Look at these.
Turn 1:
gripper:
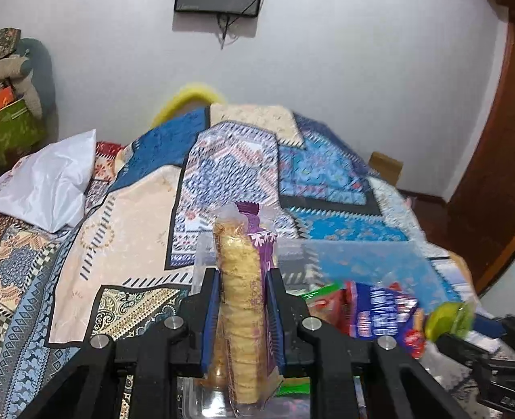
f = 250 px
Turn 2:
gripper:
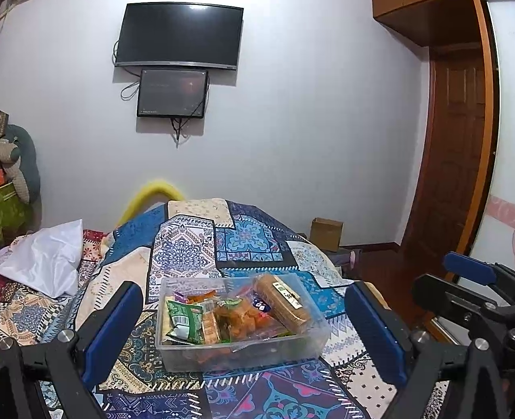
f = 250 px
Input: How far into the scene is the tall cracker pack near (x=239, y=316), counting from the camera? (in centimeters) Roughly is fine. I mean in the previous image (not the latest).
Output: roughly 10 centimeters
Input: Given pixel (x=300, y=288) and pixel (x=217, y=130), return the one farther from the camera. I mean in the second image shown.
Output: pixel (x=217, y=130)
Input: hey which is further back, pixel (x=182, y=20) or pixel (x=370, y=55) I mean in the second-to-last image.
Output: pixel (x=370, y=55)
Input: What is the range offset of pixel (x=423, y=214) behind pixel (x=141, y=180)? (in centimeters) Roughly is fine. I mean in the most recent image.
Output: roughly 45 centimeters
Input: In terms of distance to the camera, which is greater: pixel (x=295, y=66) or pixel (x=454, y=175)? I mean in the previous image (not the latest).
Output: pixel (x=454, y=175)
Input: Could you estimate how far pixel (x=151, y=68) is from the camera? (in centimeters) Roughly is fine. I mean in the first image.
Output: roughly 105 centimeters
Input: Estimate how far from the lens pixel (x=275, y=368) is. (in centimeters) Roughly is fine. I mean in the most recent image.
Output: roughly 32 centimeters
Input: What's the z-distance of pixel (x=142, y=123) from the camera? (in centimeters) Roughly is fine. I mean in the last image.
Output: roughly 130 centimeters
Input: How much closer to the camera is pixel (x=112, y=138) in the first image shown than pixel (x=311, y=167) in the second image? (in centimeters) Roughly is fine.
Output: 44 centimeters
